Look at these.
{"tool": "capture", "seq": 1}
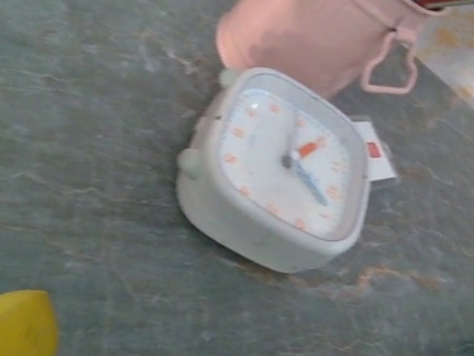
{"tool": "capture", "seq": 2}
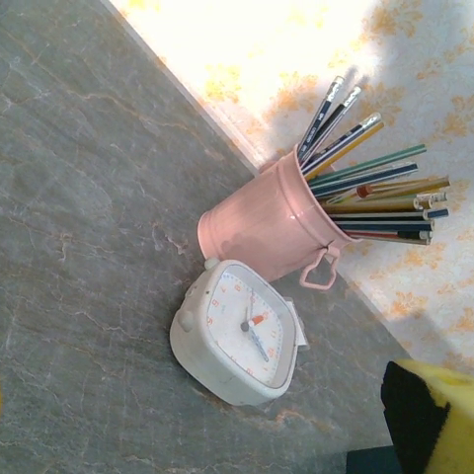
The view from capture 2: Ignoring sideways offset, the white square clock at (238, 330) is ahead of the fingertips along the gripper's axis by 15.7 cm.
